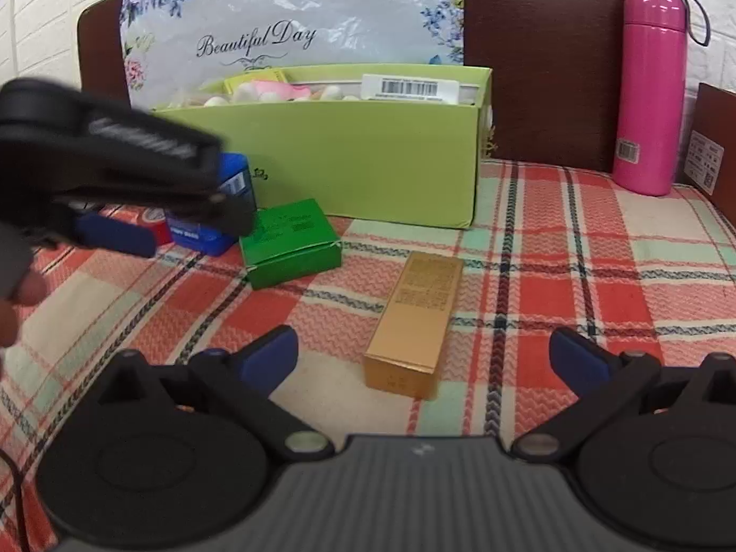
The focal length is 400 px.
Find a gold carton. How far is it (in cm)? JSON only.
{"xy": [413, 324], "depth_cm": 17.5}
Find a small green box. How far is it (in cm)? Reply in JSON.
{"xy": [291, 241], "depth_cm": 23.1}
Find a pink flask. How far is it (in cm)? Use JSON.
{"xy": [650, 90], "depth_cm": 29.4}
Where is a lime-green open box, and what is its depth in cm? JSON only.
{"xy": [368, 159], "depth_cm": 26.1}
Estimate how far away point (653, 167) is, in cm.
31.7
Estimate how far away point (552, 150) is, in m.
0.395
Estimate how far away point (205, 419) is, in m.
0.056
